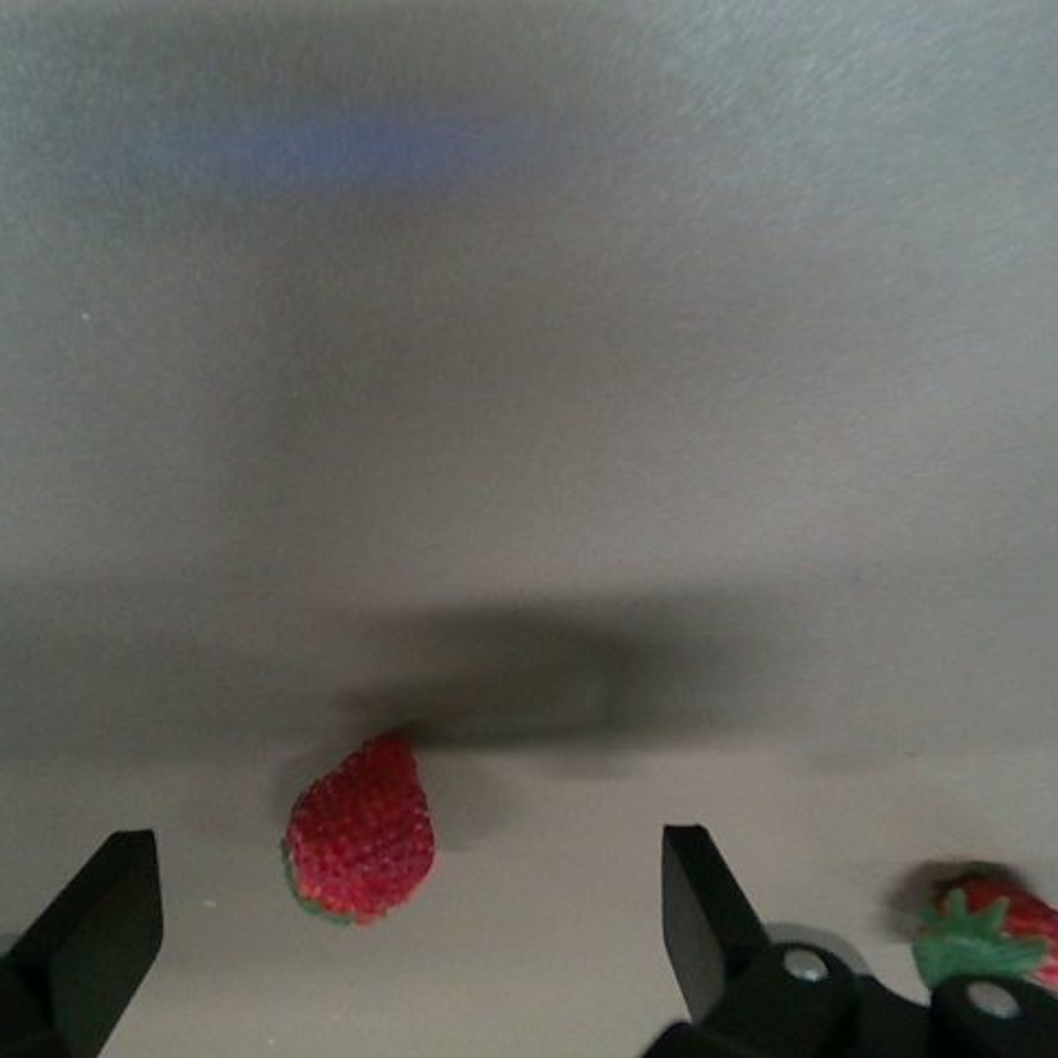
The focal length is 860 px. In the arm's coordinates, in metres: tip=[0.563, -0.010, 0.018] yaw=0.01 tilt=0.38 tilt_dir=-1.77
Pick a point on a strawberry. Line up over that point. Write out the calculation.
Strawberry: at (358, 847)
Where the gripper would land: (419, 798)
Offset right in the image: about -0.011 m
Offset up in the image: about -0.006 m
Image right, in the arm's axes = (cos(yaw), sin(yaw)) = (cos(0.01), sin(0.01)) = (1.000, 0.010)
Image up, in the arm's axes = (-sin(yaw), cos(yaw)) = (-0.010, 1.000)
Move = offset right * image right + offset up * image up = -0.011 * (1.000, 0.010) + (-0.006) * (-0.010, 1.000) = (-0.011, -0.006) m
Goal = tip + move = (0.563, -0.010) + (-0.011, -0.006) = (0.552, -0.016) m
Distance to move = sqrt((-0.011)^2 + (-0.006)^2) = 0.013 m
Already lined up (within 0.02 m)? 0.013 < 0.02, so yes
